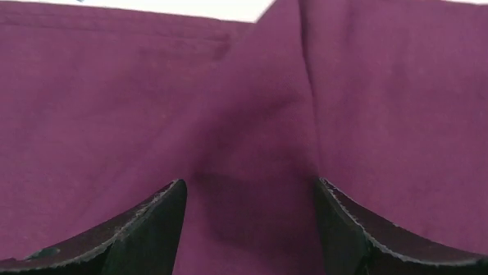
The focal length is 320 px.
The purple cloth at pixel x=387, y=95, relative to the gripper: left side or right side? right
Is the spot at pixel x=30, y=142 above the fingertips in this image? yes
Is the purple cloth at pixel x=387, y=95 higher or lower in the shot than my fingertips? higher
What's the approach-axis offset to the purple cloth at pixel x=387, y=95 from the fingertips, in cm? 4.1
